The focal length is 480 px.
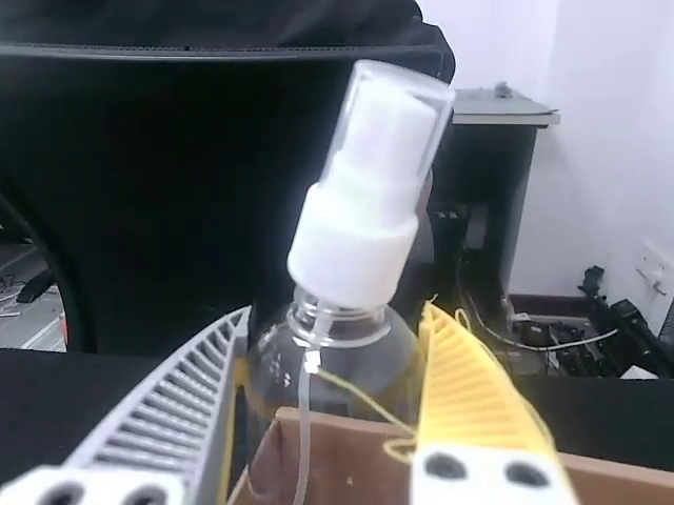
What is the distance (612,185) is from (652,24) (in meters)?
0.45

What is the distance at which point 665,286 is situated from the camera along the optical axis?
1229 mm

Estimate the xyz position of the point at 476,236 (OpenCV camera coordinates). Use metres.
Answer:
(0.507, -0.032, 1.600)

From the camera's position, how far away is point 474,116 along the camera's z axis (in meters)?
1.32

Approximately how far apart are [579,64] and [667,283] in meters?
0.65

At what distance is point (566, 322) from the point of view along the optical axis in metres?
1.54

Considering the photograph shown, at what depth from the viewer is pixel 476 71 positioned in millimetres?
1452

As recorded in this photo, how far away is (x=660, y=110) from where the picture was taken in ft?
4.08

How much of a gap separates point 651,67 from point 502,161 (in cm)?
44.6

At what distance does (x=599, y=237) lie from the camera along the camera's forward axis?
1.51 m

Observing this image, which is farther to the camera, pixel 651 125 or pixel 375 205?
pixel 651 125

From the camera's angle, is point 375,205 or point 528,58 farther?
point 528,58

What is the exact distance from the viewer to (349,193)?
0.10 m

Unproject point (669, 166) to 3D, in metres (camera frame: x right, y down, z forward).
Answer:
(0.876, -0.201, 1.219)

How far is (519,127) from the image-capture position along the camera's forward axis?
1424 millimetres

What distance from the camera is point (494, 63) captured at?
1.43 meters

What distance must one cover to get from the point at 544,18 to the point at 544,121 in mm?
305

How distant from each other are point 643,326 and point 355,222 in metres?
1.46

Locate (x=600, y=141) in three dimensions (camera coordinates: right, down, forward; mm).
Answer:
(811, -307, 1413)

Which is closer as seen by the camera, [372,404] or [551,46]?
[372,404]

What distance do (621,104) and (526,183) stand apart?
1.071 ft
